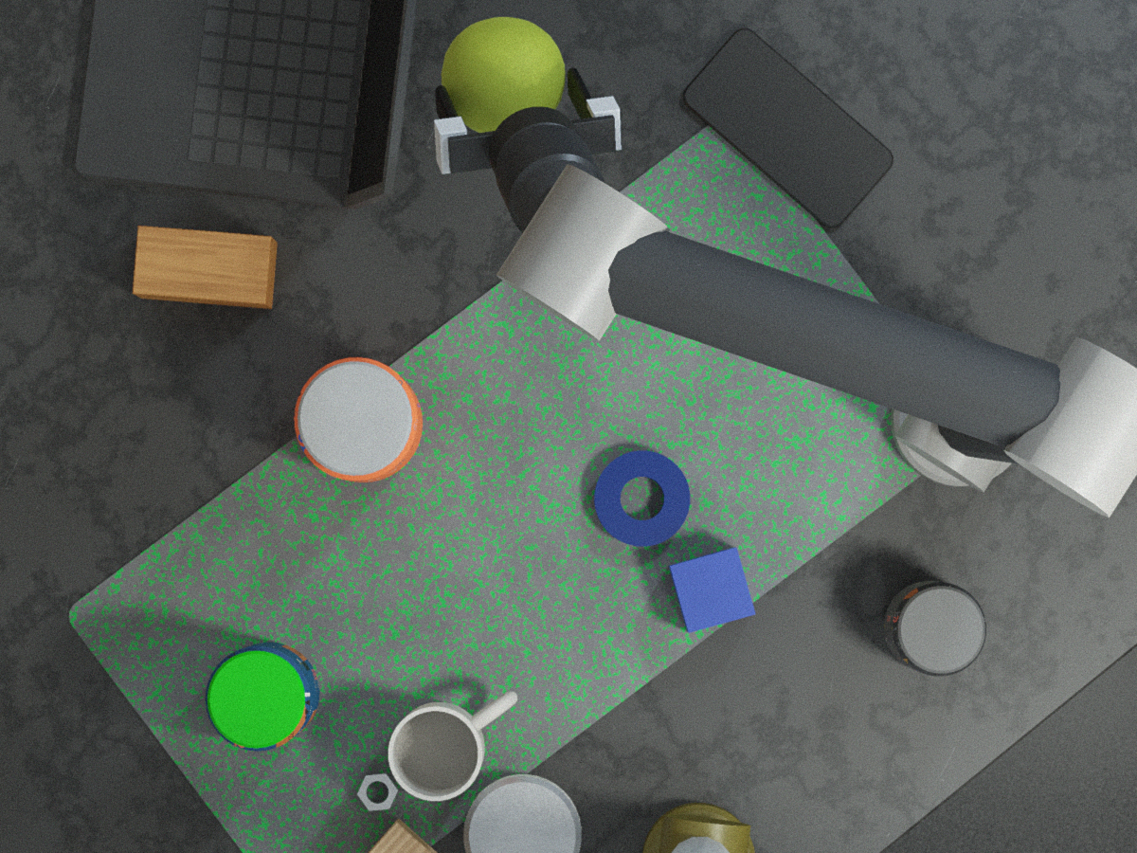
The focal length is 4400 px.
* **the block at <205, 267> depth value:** 3.2 m
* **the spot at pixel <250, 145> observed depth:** 3.2 m
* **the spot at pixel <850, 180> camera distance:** 3.2 m
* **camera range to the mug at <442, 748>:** 3.2 m
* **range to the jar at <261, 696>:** 3.1 m
